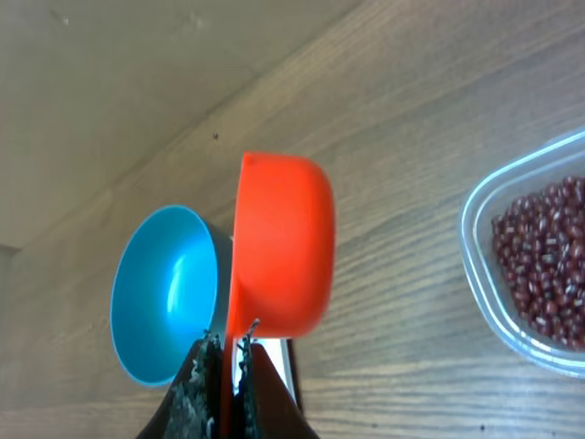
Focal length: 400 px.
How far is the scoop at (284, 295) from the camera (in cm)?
11.0
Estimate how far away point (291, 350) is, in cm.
37.4
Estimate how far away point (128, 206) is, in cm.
66.6
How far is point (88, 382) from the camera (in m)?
0.606
